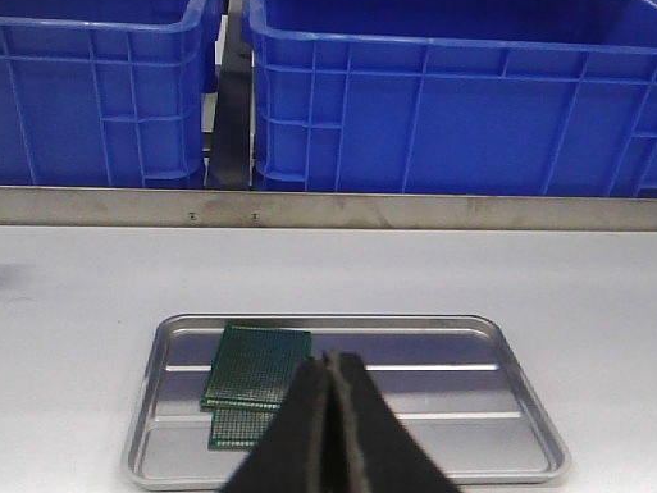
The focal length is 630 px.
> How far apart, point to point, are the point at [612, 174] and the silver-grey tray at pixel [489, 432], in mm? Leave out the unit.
338
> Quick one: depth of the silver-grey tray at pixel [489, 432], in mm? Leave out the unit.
369
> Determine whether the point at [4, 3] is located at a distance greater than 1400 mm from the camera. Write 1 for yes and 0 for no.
0
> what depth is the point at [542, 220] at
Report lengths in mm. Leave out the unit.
615
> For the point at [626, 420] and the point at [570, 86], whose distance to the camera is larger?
point at [570, 86]
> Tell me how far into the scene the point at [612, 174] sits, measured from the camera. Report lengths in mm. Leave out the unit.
601
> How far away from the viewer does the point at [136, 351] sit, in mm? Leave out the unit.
419
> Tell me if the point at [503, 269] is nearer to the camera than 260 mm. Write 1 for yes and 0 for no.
0
